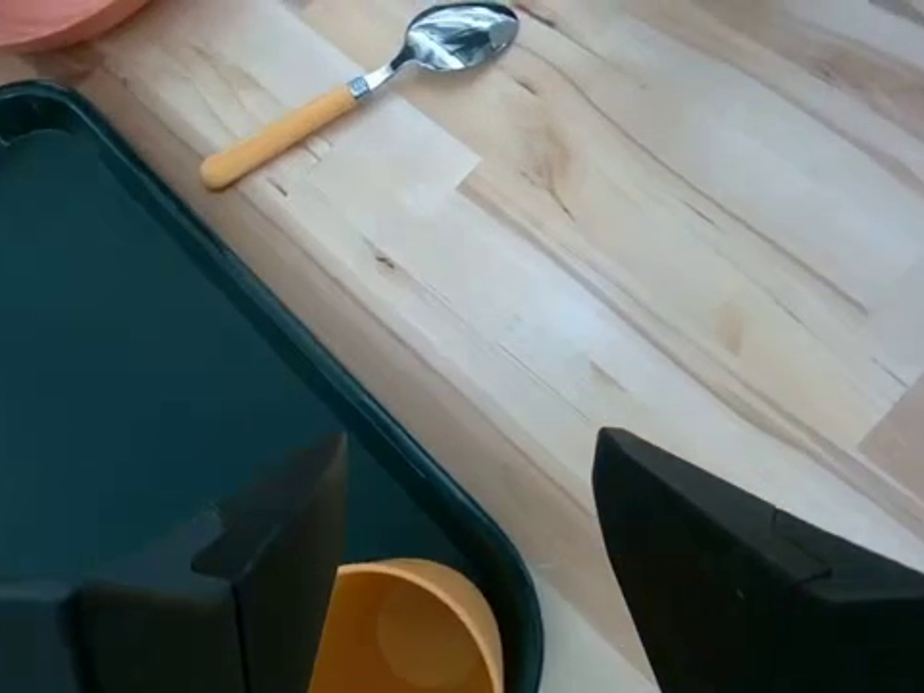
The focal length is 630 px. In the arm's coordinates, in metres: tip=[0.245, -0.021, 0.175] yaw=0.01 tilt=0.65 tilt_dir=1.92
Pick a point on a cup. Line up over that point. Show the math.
Cup: at (412, 636)
Going straight down, the gripper lands at: (535, 488)
Error right in the picture ≈ -0.056 m
Error up in the picture ≈ -0.063 m
Picture right, in the arm's axes = (cos(yaw), sin(yaw)) = (cos(0.01), sin(0.01)) = (1.000, 0.010)
Picture up, in the arm's axes = (-sin(yaw), cos(yaw)) = (-0.010, 1.000)
Move = error right · picture right + error up · picture up = -0.056 · (1.000, 0.010) + (-0.063) · (-0.010, 1.000) = (-0.055, -0.064) m
New position = tip + move = (0.245, -0.021) + (-0.055, -0.064) = (0.190, -0.085) m
Length of the move = √((-0.055)² + (-0.064)²) = 0.084 m
Lined up to begin with (within 0.02 m)? 0.084 ≥ 0.02, so no
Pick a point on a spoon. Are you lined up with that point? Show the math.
Spoon: at (459, 35)
Going straight down, the gripper lands at: (535, 488)
Error right in the picture ≈ -0.028 m
Error up in the picture ≈ 0.238 m
Picture right, in the arm's axes = (cos(yaw), sin(yaw)) = (cos(0.01), sin(0.01)) = (1.000, 0.010)
Picture up, in the arm's axes = (-sin(yaw), cos(yaw)) = (-0.010, 1.000)
Move = error right · picture right + error up · picture up = -0.028 · (1.000, 0.010) + 0.238 · (-0.010, 1.000) = (-0.030, 0.238) m
New position = tip + move = (0.245, -0.021) + (-0.030, 0.238) = (0.215, 0.217) m
Length of the move = √((-0.030)² + 0.238²) = 0.240 m
Lined up (within 0.02 m)? 0.240 ≥ 0.02, so no
